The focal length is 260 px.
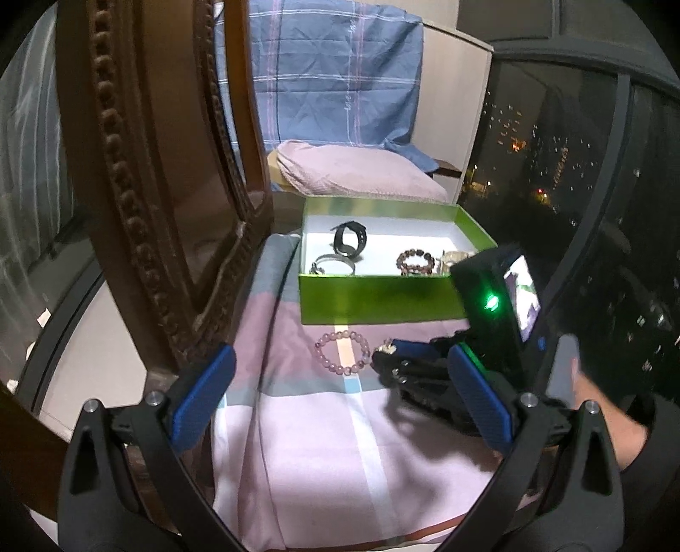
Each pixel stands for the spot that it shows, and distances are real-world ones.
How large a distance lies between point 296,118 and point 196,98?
2.885 feet

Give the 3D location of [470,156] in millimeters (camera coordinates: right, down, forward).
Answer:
(666, -573, 1120)

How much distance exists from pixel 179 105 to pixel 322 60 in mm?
967

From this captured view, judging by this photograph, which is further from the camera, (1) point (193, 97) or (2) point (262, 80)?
(2) point (262, 80)

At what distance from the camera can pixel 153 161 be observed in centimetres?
10.9

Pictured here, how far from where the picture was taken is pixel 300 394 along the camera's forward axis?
0.722ft

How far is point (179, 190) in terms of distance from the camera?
0.469 ft

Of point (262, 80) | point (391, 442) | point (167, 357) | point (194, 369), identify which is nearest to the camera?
point (194, 369)

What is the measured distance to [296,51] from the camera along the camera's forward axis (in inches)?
29.23

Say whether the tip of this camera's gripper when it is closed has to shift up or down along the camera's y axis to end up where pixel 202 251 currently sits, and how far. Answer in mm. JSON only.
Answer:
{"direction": "up", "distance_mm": 48}

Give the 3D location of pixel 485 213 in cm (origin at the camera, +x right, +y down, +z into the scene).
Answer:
(70.6, -27.1, 111.0)

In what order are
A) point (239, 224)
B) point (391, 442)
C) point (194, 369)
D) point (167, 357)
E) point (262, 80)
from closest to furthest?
point (194, 369)
point (167, 357)
point (391, 442)
point (239, 224)
point (262, 80)

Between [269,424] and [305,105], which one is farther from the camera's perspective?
[305,105]

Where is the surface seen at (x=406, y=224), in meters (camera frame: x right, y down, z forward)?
(0.118, -0.079, 0.448)

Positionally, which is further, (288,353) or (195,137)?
(288,353)

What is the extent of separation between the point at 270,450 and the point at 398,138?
1.121m

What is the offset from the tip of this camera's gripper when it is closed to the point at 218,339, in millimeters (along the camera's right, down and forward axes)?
(-92, 19, 49)

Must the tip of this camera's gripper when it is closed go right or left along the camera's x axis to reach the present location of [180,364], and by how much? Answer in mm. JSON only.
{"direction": "left", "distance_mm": 93}

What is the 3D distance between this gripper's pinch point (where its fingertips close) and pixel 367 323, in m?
0.171

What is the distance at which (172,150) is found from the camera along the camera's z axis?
0.424 feet

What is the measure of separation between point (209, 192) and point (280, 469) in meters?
0.233

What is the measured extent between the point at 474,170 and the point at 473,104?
1.168ft

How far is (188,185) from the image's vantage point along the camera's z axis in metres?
0.155

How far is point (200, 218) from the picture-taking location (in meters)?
0.174

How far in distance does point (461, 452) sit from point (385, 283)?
0.612 feet

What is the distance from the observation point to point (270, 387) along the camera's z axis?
0.220 metres

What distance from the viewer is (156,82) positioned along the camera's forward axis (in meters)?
0.096
